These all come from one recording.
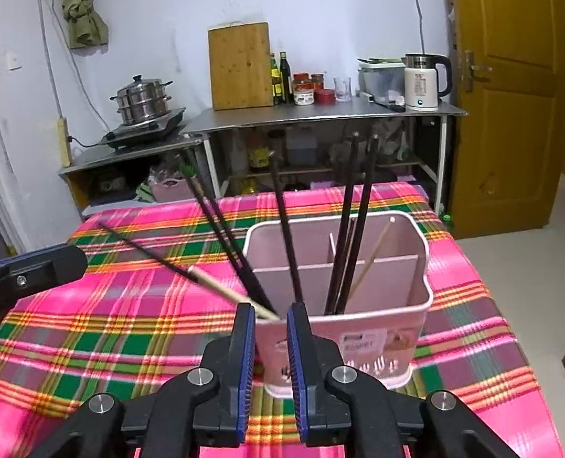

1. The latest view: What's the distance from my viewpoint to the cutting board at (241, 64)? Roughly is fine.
57in
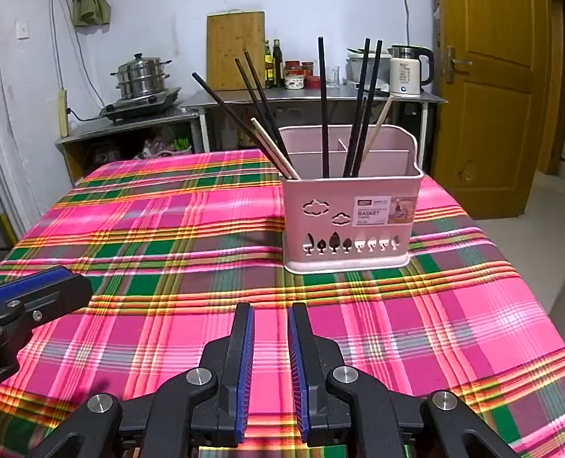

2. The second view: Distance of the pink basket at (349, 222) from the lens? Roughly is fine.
13in
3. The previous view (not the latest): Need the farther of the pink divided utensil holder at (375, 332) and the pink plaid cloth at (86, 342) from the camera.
The pink plaid cloth
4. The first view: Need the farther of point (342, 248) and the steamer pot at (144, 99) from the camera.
The steamer pot at (144, 99)
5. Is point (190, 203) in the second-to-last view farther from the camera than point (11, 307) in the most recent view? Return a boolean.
True
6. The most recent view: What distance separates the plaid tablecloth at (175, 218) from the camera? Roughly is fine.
19in
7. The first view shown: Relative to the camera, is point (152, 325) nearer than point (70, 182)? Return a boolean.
True
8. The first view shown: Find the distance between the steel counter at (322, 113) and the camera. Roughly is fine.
50in
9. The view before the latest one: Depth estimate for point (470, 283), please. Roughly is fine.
15in
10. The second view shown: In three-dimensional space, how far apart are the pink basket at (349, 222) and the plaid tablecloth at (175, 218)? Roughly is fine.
11in
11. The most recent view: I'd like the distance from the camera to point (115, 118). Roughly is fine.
51in
